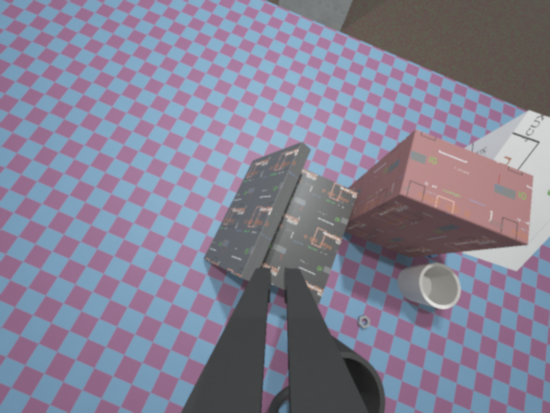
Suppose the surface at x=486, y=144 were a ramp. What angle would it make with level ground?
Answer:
90°.
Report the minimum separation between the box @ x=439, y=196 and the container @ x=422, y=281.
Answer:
0.9 cm.
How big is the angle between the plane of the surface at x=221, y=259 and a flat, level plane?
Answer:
60°.
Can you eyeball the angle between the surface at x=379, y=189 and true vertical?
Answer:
0°.
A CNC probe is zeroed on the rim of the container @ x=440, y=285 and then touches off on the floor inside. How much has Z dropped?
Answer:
4.0 cm.
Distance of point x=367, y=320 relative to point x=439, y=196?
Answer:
18.5 cm.
